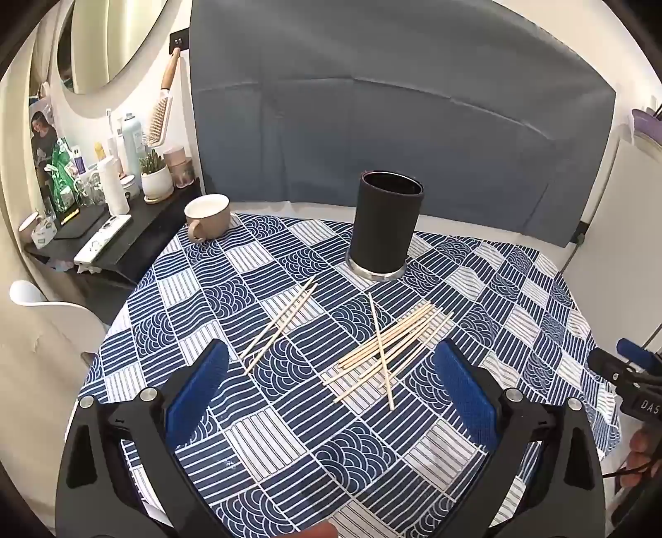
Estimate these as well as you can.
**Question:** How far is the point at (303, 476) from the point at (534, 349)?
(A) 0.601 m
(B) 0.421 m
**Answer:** (B) 0.421 m

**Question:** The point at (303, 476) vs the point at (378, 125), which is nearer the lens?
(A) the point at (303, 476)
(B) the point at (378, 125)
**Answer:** (A) the point at (303, 476)

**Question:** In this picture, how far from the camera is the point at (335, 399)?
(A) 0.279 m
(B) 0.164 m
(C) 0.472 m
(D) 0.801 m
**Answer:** (A) 0.279 m

